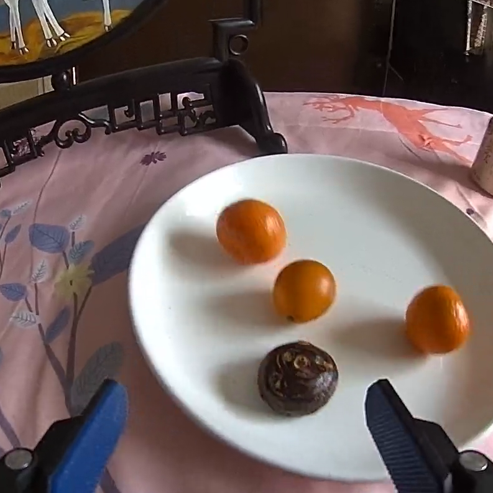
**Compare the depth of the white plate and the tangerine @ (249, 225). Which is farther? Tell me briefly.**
Looks like the white plate.

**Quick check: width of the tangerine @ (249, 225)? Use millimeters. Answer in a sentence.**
It measures about 45mm.

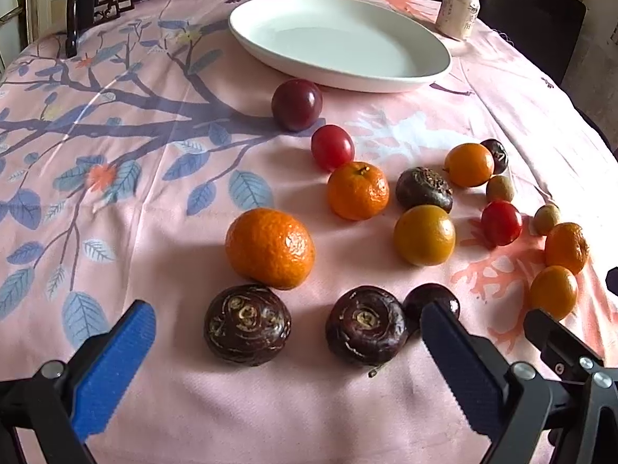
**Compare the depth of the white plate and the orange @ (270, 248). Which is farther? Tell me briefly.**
Looks like the white plate.

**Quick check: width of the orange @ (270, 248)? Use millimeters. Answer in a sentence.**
It measures about 43mm.

